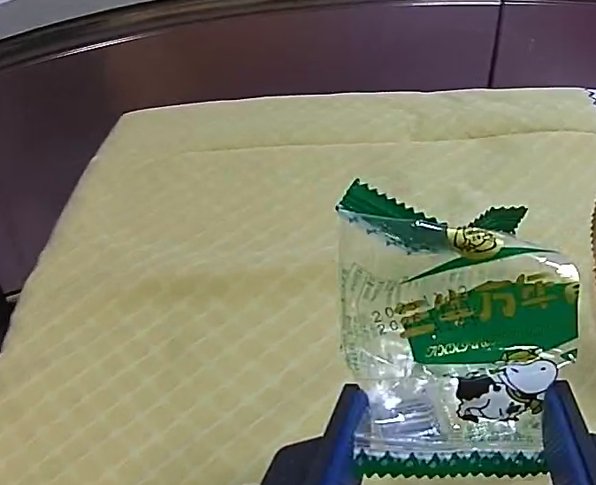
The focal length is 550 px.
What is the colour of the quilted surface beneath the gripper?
The quilted surface is pale yellow.

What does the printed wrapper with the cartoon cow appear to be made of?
Thin, clear plastic film

Distance to pixel (x=355, y=138) exceeds distance to the yellow cloth at (x=184, y=264) by how much (cm)?
about 8.3 cm

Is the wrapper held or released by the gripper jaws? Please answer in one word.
Held

need distance the yellow cloth at (x=184, y=264) to pixel (x=191, y=265)
Give it in cm.
about 0.4 cm

Taking depth into account, what's the distance between pixel (x=294, y=384) and pixel (x=452, y=171) (cm)?
about 17.0 cm

I need to know which is nearer the camera, pixel (x=309, y=47) or pixel (x=294, y=384).
pixel (x=294, y=384)

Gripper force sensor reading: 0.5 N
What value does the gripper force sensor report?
0.5 N

